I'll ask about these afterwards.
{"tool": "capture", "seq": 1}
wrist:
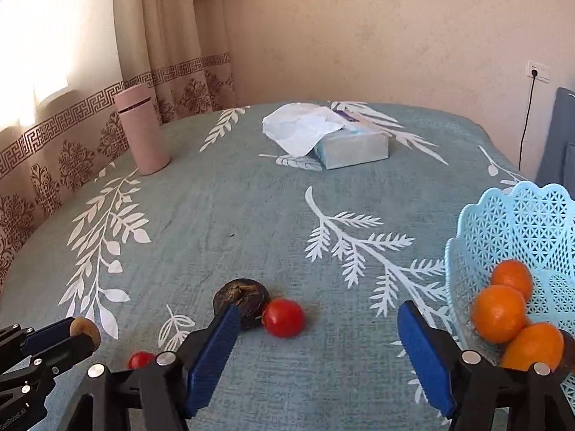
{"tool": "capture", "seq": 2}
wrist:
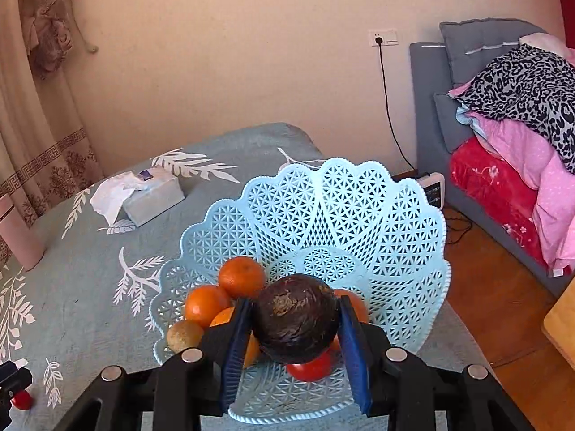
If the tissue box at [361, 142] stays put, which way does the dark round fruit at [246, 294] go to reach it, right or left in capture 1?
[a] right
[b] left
a
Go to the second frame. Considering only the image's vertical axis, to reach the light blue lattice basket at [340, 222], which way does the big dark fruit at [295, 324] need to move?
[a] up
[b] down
a
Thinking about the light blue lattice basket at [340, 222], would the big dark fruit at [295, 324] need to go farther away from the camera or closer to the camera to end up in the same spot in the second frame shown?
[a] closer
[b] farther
b
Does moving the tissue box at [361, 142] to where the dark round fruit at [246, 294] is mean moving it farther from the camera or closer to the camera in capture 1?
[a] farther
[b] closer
b
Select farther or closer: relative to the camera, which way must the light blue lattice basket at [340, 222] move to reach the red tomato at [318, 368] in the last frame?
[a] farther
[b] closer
b
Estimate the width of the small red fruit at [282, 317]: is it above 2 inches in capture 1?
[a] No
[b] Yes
a
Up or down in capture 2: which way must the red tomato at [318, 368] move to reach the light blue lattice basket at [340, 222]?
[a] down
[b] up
b
